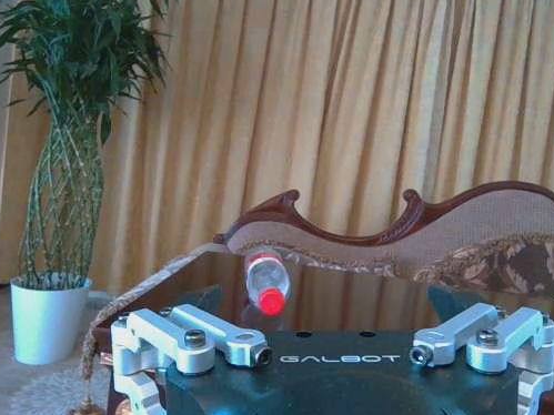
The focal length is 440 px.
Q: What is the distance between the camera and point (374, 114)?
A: 253.8 centimeters
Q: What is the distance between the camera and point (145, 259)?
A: 268.5 centimeters
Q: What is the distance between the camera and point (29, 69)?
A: 194.1 centimeters
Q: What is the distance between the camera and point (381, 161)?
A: 253.0 centimeters
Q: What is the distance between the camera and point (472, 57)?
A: 244.5 centimeters
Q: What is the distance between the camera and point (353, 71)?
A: 252.9 centimeters
